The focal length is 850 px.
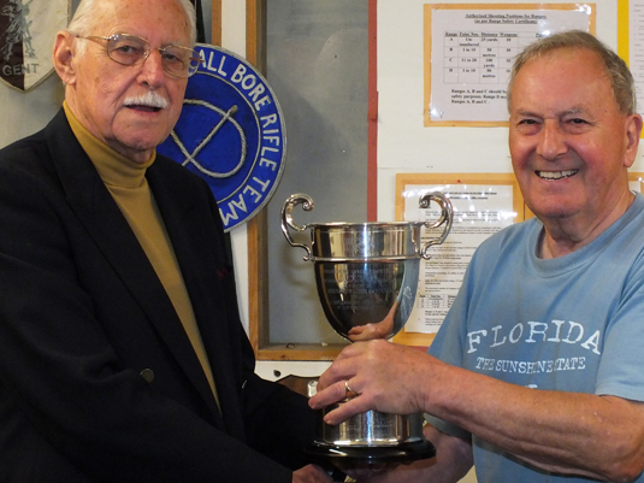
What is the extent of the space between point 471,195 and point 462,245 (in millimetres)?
160

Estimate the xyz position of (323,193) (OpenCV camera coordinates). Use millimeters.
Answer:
(4, -163, 2889)

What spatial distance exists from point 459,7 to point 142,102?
135 cm

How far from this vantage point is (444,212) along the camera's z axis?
1.69m

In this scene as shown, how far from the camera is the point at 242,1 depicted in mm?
2766

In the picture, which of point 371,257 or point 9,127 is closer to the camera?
point 371,257

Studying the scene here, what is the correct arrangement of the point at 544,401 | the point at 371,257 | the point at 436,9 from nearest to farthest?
the point at 544,401
the point at 371,257
the point at 436,9

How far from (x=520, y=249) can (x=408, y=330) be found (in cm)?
100

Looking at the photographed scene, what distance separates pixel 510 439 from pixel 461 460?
517mm

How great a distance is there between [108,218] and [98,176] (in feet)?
0.32

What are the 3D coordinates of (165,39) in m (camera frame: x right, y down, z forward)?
(-0.31, -0.41, 1.74)

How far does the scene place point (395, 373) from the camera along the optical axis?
1491 millimetres

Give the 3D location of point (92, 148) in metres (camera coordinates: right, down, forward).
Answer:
(-0.46, -0.18, 1.72)

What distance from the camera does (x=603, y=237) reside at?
155 centimetres

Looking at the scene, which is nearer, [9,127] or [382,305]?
[382,305]

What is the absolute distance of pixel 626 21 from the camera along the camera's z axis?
2646mm

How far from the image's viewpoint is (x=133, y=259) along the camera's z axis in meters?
1.61

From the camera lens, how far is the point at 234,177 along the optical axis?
2.76 metres

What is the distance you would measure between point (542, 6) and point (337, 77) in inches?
27.4

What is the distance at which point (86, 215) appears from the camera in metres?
1.60

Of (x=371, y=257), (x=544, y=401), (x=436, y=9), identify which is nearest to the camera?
(x=544, y=401)

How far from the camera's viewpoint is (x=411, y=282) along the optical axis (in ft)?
5.57

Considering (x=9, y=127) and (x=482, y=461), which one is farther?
(x=9, y=127)
